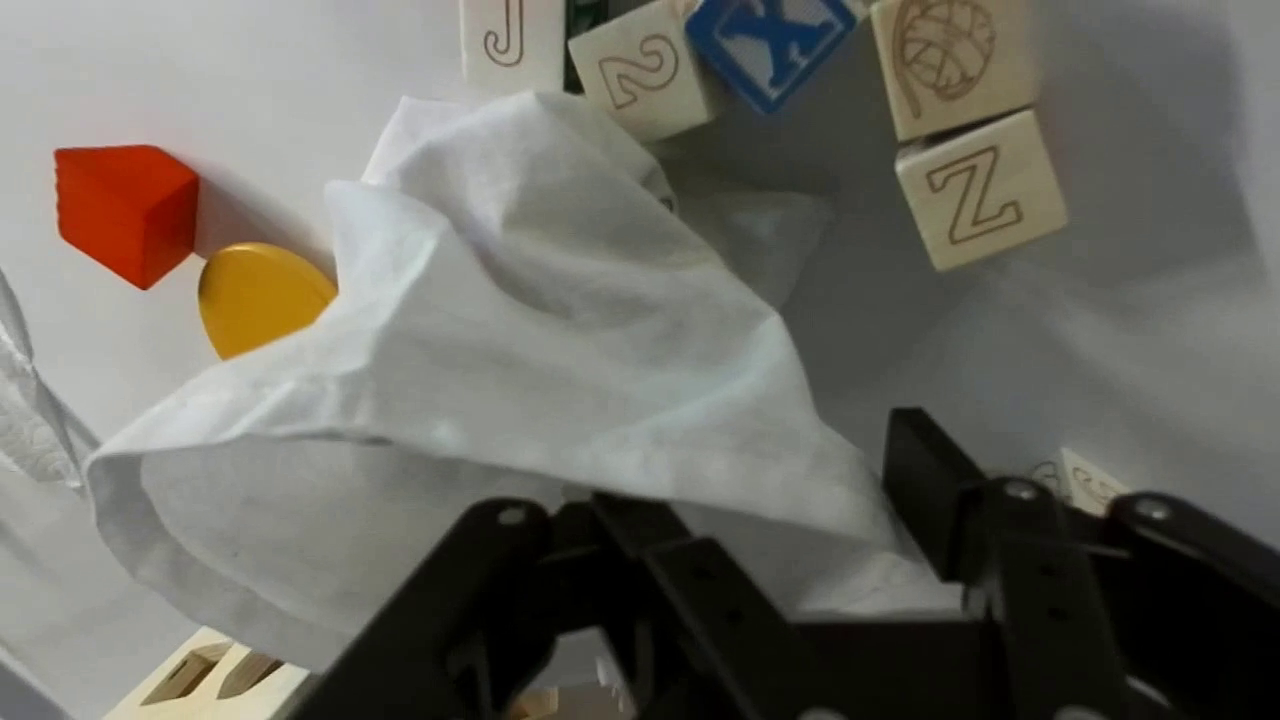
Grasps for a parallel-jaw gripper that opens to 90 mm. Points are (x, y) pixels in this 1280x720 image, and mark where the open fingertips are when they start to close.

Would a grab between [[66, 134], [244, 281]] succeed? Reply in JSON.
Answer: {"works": true}

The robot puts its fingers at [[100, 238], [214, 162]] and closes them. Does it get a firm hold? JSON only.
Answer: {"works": true}

